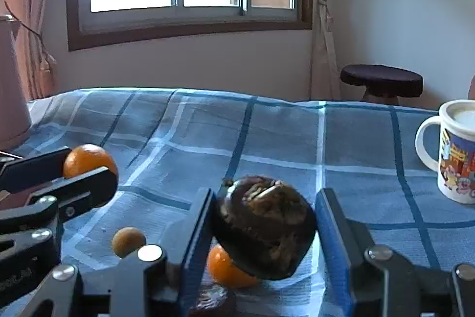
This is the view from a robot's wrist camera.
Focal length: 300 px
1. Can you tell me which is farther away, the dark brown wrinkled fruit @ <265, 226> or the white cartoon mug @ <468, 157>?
white cartoon mug
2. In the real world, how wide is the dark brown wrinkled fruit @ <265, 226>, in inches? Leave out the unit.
1.6
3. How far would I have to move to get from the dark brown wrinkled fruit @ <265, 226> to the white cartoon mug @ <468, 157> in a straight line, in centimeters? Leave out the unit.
26.0
